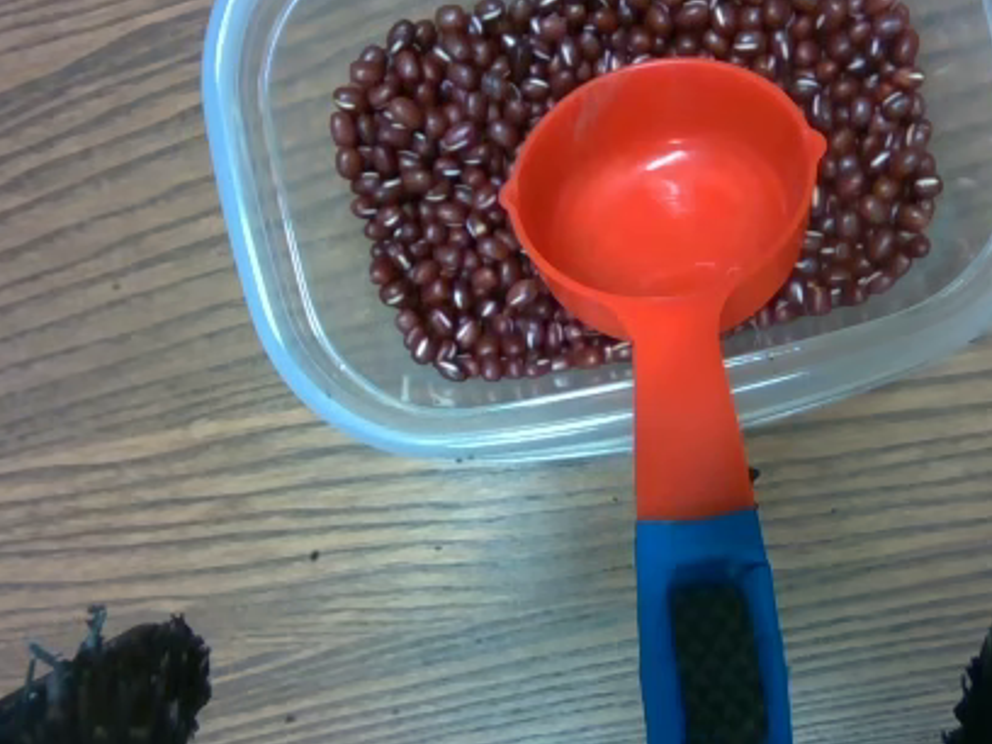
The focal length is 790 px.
[request] How much lateral travel brings the tool tip in line with the red scoop seen at (664, 215) in cm?
[reply] right 1.6
[request] Would the hand remain short of the red scoop seen at (664, 215) following a 7 cm forward move along its axis? True or false?
[reply] true
[request] What is the up/down distance the TCP must travel in the tool frame to align with the red scoop seen at (664, 215) in cm?
[reply] up 3.1
